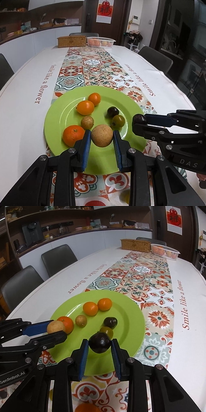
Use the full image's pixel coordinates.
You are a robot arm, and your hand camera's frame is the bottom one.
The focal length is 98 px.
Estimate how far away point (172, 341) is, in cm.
16.0
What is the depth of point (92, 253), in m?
1.335
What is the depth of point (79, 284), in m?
0.362
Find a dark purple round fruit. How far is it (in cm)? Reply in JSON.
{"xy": [100, 342], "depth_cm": 11.3}
